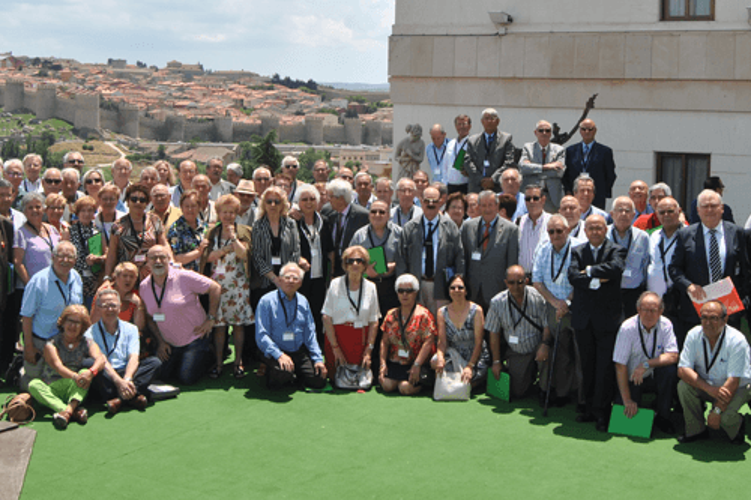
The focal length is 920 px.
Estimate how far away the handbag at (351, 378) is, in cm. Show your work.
Edge pixels: (334, 377), (373, 377)
True span ~ 30.9 cm
Span in pixels = 373 - 334 = 39 px
Depth = focal length * true span / span in pixels = 920 * 30.9 / 39 = 728.9 cm
